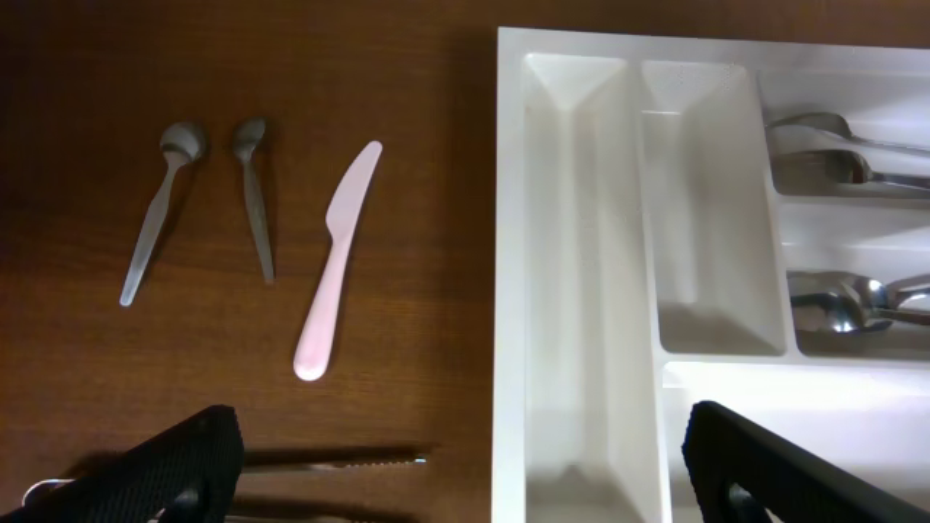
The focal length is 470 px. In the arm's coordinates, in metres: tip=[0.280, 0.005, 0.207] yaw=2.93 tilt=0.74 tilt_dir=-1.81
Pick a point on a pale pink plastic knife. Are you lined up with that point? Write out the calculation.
Pale pink plastic knife: pixel (314, 346)
Where the gripper would land, going straight down: (452, 409)
Gap right in the image ≈ -0.090 m
Gap up in the image ≈ 0.037 m
Image right, in the arm's axes = (cos(yaw), sin(yaw)) = (cos(2.93), sin(2.93)) = (-0.978, 0.210)
Image up, in the arm's axes = (-sin(yaw), cos(yaw)) = (-0.210, -0.978)
Move = gap right × image right + gap up × image up = -0.090 × (-0.978, 0.210) + 0.037 × (-0.210, -0.978) = (0.080, -0.055) m
Goal = tip + move = (0.280, 0.005) + (0.080, -0.055) = (0.360, -0.050) m
Length of the move = √(0.080² + (-0.055)²) = 0.097 m
Lined up (within 0.02 m)? 0.097 ≥ 0.02, so no
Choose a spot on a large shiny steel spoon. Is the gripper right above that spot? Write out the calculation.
Large shiny steel spoon: pixel (182, 138)
Where the gripper would land, going straight down: (452, 409)
Gap right in the image ≈ -0.197 m
Gap up in the image ≈ 0.182 m
Image right, in the arm's axes = (cos(yaw), sin(yaw)) = (cos(2.93), sin(2.93)) = (-0.978, 0.210)
Image up, in the arm's axes = (-sin(yaw), cos(yaw)) = (-0.210, -0.978)
Move = gap right × image right + gap up × image up = -0.197 × (-0.978, 0.210) + 0.182 × (-0.210, -0.978) = (0.154, -0.219) m
Goal = tip + move = (0.280, 0.005) + (0.154, -0.219) = (0.434, -0.214) m
Length of the move = √(0.154² + (-0.219)²) = 0.268 m
Lined up (within 0.02 m)? 0.268 ≥ 0.02, so no
